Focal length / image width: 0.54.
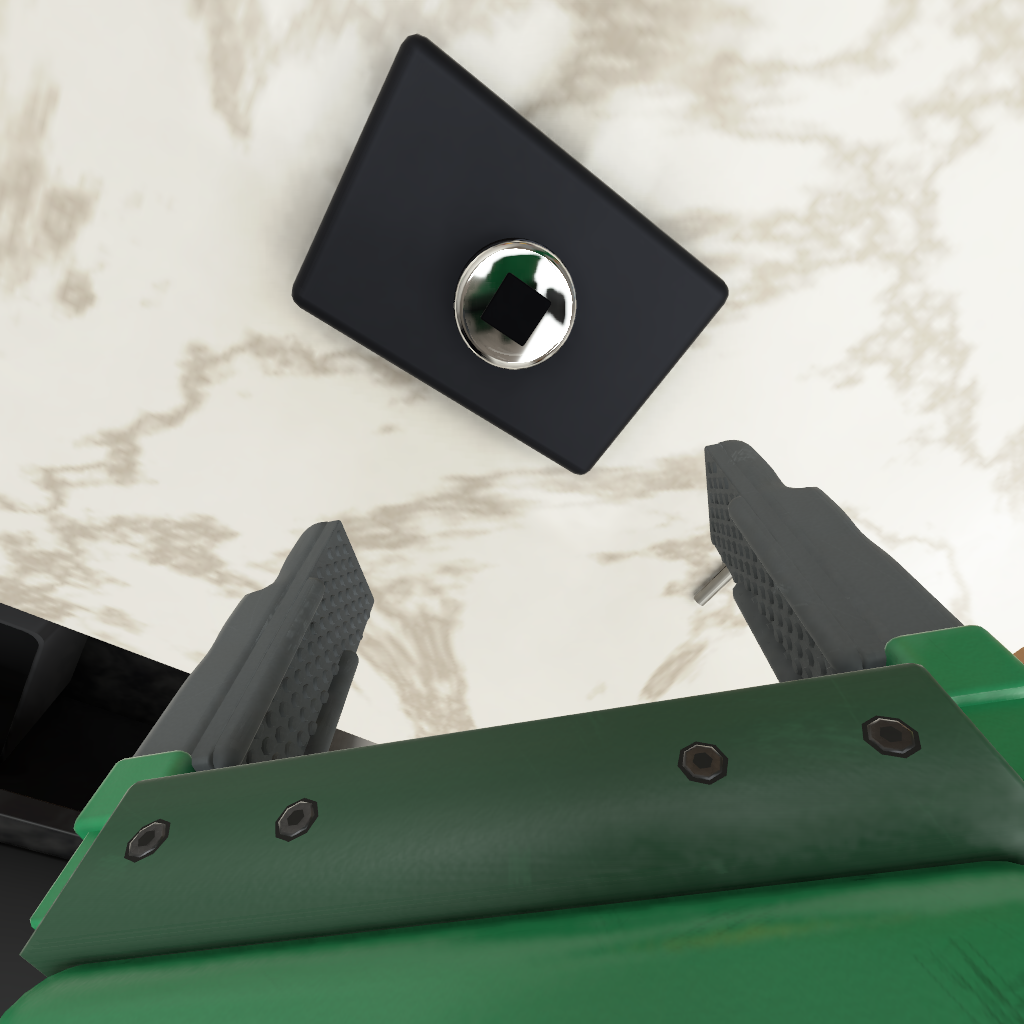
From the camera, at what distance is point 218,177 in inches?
9.64

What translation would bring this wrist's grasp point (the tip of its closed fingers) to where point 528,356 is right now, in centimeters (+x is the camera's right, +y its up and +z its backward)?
(0.3, 6.6, -7.4)

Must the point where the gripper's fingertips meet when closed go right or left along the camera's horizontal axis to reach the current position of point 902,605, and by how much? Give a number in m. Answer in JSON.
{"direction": "right", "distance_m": 0.051}

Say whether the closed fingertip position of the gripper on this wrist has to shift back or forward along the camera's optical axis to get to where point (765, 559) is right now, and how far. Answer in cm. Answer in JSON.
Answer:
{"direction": "back", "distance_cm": 5.2}

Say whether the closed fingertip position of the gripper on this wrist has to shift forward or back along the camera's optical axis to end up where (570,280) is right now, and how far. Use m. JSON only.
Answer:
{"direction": "forward", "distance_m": 0.062}

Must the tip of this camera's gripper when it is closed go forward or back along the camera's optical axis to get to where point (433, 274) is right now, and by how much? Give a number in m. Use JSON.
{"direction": "forward", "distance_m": 0.083}

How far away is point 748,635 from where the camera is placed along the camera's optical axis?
391 millimetres

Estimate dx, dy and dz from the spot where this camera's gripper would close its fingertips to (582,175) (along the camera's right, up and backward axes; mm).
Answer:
(23, 134, -67)

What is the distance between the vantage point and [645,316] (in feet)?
0.813

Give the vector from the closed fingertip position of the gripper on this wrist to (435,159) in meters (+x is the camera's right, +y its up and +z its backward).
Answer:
(-0.033, 0.137, -0.062)

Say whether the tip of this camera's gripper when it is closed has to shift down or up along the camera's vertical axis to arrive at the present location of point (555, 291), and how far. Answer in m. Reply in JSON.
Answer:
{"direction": "up", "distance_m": 0.088}

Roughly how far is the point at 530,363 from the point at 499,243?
4.5 cm

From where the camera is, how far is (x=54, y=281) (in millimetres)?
263

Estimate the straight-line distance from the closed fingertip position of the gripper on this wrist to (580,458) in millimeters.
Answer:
135

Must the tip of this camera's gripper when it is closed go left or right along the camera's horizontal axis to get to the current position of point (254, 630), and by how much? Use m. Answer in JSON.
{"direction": "left", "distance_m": 0.055}

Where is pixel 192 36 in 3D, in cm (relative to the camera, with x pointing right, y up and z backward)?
(-12.4, 18.4, -22.1)

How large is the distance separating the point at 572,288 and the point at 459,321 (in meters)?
0.045

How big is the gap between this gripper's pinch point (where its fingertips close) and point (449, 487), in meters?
0.177

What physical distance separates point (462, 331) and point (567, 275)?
1.76 inches

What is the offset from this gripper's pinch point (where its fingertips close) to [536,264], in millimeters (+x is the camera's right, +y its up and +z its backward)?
(5, 96, -57)
